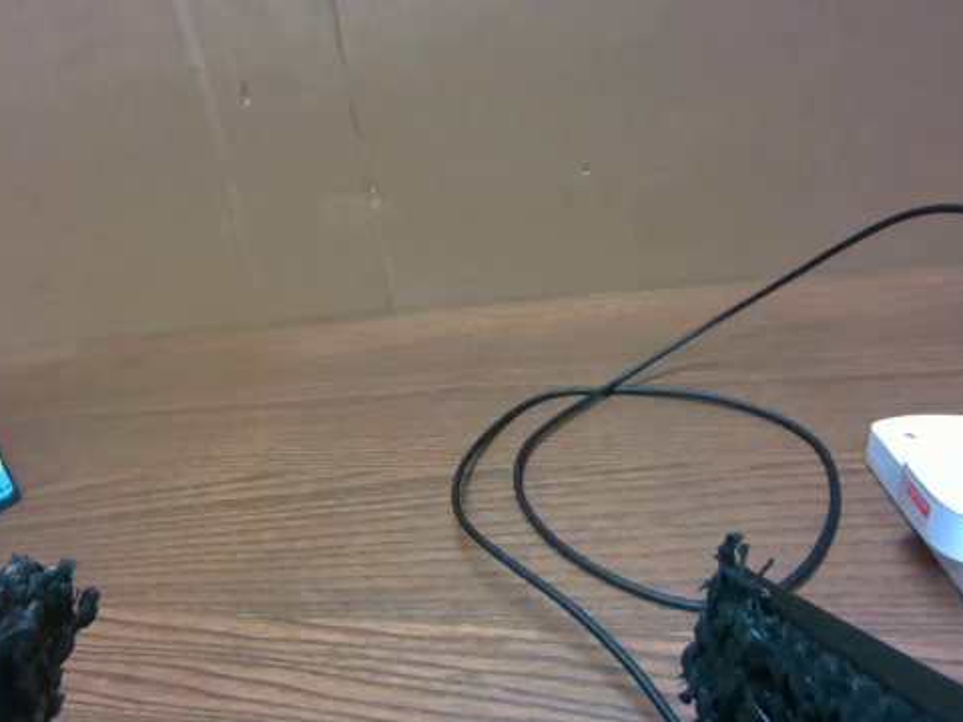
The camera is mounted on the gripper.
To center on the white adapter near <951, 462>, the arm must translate right.
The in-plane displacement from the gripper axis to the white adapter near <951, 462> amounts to 23.3cm to the right and 8.0cm down.
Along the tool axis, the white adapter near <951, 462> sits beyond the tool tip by 15.7cm.
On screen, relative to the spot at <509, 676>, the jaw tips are higher.
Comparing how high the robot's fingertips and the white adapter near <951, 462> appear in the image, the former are lower.
